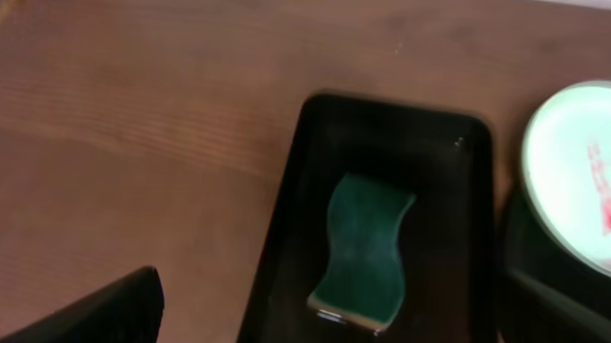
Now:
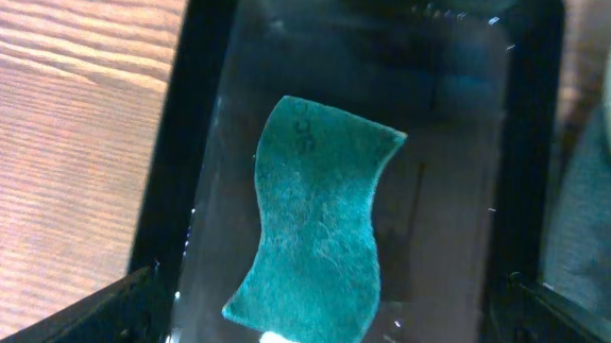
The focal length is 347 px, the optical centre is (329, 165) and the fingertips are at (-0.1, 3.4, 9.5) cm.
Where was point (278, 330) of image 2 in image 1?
[344, 306]
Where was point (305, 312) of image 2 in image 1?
[361, 295]
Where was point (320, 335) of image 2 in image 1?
[370, 310]
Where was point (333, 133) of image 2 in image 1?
[374, 194]
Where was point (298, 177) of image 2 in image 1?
[355, 219]
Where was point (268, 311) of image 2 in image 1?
[338, 295]
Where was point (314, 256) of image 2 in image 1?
[365, 263]
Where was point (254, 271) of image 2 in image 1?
[329, 273]
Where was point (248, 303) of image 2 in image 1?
[326, 291]
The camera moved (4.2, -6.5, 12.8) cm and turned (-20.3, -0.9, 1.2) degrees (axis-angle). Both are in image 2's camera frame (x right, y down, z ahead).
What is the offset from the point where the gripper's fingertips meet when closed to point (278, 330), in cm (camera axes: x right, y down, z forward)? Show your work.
In image 1: (344, 306)
Lens distortion: small
With the camera's turn undone = (344, 306) rotated by (20.3, 0.9, -1.2) degrees = (350, 176)
Parallax in y = 176 - 330 = -154 px
Pixels from centre = 176 - 165 = 11 px
Depth = (focal length * move down - pixels from centre * move ahead) / parallax = (347 * (-6.5) - 11 * 12.8) / (-154) = (-2255.5 - 140.8) / (-154) = -2396.3 / (-154) = 15.6 cm
Right of the camera = (x - centre x) * depth / focal length = (278 - 329) * 15.6 / 347 = -2.3 cm
Down from the camera = (y - centre y) * depth / focal length = (330 - 165) * 15.6 / 347 = 7.4 cm
From the fingertips = (right, down, depth) - fingertips = (-2.3, 7.4, 15.6) - (-0.1, 3.4, 9.5) = (-2.2, 4.0, 6.1) cm
Would closing now pinch that exact spot? no
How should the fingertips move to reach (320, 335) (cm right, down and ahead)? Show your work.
In image 1: (370, 310)
Lens distortion: small
With the camera's turn undone = (370, 310) rotated by (20.3, 0.9, -1.2) degrees = (374, 179)
Parallax in y = 179 - 335 = -156 px
Pixels from centre = 179 - 165 = 14 px
Depth = (focal length * move down - pixels from centre * move ahead) / parallax = (347 * (-6.5) - 14 * 12.8) / (-156) = (-2255.5 - 179.2) / (-156) = -2434.7 / (-156) = 15.6 cm
Right of the camera = (x - centre x) * depth / focal length = (320 - 329) * 15.6 / 347 = -0.4 cm
Down from the camera = (y - centre y) * depth / focal length = (335 - 165) * 15.6 / 347 = 7.6 cm
From the fingertips = (right, down, depth) - fingertips = (-0.4, 7.6, 15.6) - (-0.1, 3.4, 9.5) = (-0.3, 4.2, 6.1) cm
Would closing now pinch that exact spot? no
